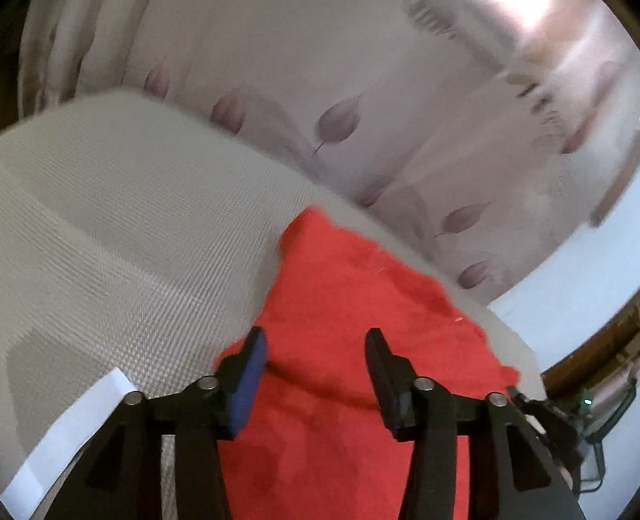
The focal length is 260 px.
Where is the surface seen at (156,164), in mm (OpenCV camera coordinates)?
(-162, -95, 207)

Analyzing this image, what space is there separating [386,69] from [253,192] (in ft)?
0.81

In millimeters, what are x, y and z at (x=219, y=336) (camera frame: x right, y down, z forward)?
(-62, 48, 147)

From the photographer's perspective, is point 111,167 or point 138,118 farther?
point 138,118

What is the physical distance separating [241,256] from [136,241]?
8.5 centimetres

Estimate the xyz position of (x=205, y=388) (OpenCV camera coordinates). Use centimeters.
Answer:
(-3.8, 4.3, 7.2)

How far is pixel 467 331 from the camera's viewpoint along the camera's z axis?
27.5 centimetres

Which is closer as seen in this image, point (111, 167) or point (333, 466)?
point (333, 466)

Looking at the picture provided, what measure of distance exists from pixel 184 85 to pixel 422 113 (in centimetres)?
36.8

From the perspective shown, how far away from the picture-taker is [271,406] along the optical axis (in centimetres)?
12.9

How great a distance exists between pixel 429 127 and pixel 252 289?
31.0 centimetres

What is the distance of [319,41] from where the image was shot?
0.836ft

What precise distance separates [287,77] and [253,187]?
0.18m

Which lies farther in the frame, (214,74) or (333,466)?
(214,74)

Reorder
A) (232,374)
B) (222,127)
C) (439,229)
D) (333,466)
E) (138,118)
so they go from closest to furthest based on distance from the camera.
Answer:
(232,374)
(333,466)
(138,118)
(222,127)
(439,229)

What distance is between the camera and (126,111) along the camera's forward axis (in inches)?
9.11

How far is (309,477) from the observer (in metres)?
0.11

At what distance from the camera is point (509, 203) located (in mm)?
327

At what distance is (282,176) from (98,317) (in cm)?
27.4

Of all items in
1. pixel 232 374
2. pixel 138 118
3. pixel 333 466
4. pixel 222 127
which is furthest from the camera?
pixel 222 127

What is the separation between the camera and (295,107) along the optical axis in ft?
1.07

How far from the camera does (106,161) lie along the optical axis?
0.17m

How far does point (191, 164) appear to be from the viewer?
0.24 metres
